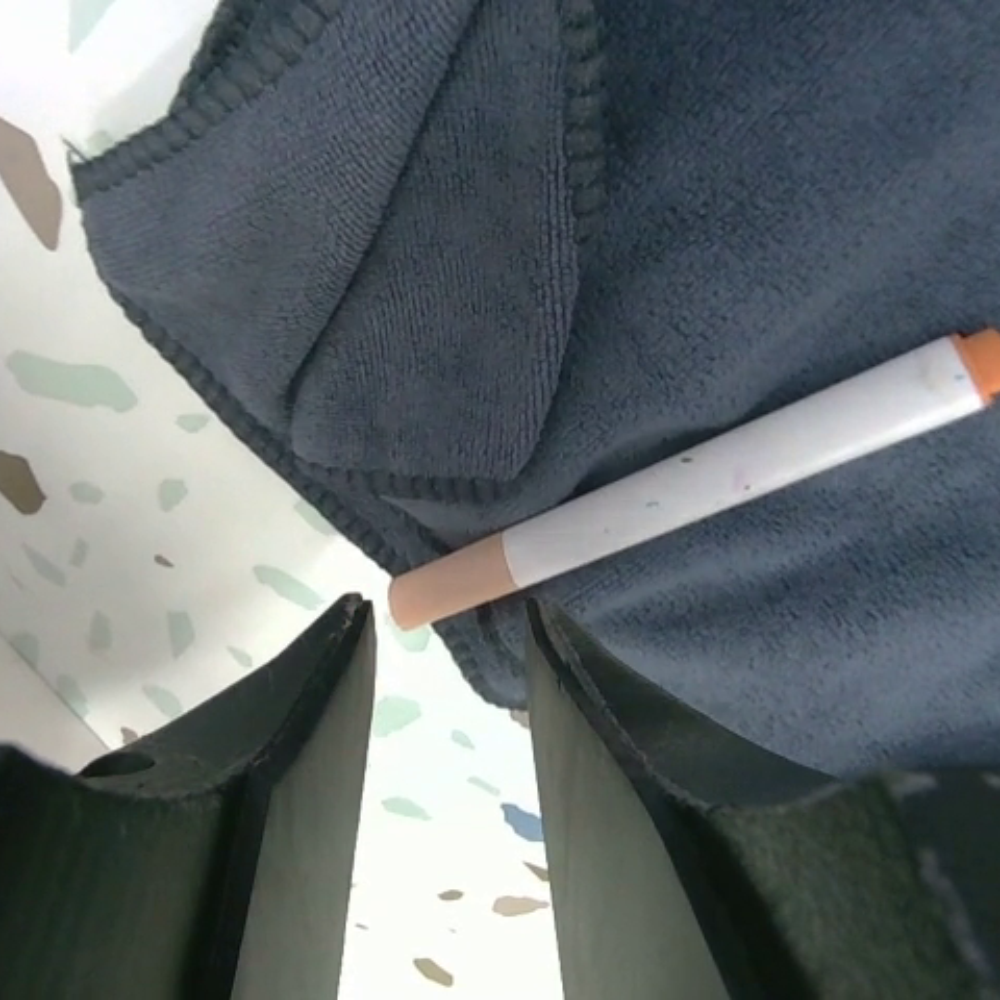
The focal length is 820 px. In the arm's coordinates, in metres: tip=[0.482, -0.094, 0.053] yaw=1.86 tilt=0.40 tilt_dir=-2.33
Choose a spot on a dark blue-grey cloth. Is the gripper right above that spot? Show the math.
Dark blue-grey cloth: pixel (476, 259)
Spot straight below the gripper: (473, 537)
Offset right in the picture ≈ 0.001 m
Offset up in the picture ≈ 0.060 m
Picture right, in the arm's axes = (cos(yaw), sin(yaw)) = (cos(1.86), sin(1.86)) = (-0.285, 0.958)
Picture up, in the arm's axes = (-sin(yaw), cos(yaw)) = (-0.958, -0.285)
Move = offset right × picture right + offset up × picture up = 0.001 × (-0.285, 0.958) + 0.060 × (-0.958, -0.285) = (-0.058, -0.016) m
Goal = tip + move = (0.482, -0.094) + (-0.058, -0.016) = (0.424, -0.110) m
Distance to move = √((-0.058)² + (-0.016)²) = 0.060 m
Lined up (within 0.02 m)? 0.060 ≥ 0.02, so no
